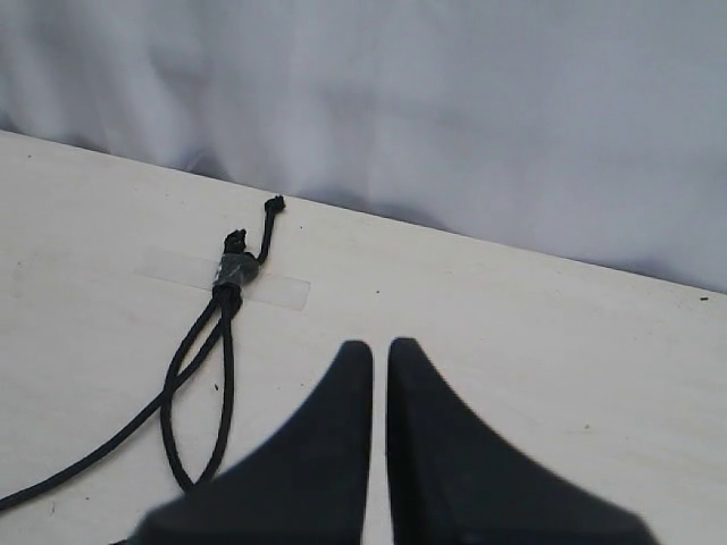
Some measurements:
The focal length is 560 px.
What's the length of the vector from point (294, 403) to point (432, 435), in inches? roughly 10.3 inches
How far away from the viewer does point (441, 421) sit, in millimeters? 81 millimeters.
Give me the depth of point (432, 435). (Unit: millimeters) Looks like 77 millimeters.
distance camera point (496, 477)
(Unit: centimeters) About 6.5 centimeters.
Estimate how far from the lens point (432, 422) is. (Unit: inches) It's roughly 3.2 inches from the lens.
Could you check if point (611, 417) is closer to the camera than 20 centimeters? No
